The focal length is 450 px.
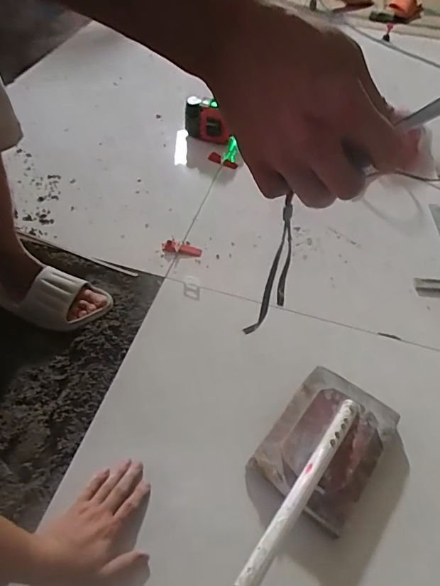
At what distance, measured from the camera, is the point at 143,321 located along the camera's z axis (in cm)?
86.3

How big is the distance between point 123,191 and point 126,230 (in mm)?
130

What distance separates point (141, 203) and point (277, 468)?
2.238 feet

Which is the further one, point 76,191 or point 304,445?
point 76,191

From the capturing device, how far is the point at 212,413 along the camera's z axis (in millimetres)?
738

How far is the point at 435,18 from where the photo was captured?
2.146 m

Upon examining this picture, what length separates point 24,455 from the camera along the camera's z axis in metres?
0.706

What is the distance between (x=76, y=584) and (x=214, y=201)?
81.0 cm

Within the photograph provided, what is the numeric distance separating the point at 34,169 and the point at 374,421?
96.8 cm

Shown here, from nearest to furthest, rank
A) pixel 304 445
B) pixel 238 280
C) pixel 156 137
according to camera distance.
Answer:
1. pixel 304 445
2. pixel 238 280
3. pixel 156 137

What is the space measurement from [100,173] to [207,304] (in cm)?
50.7

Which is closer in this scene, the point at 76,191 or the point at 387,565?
the point at 387,565

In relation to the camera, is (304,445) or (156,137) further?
(156,137)

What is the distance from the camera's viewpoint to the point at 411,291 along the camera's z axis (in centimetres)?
94.8

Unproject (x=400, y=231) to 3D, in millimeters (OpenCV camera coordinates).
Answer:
(435, -148, 1089)

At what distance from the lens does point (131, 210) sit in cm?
106.5

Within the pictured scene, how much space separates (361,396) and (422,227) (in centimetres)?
55.7

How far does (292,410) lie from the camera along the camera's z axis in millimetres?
729

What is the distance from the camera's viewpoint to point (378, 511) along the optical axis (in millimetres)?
652

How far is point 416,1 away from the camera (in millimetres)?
2099

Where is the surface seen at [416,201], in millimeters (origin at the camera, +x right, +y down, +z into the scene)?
(505, -236, 1160)

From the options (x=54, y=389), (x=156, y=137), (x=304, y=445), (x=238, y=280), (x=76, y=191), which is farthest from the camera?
(x=156, y=137)

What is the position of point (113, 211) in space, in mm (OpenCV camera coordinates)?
(-252, -194, 1068)
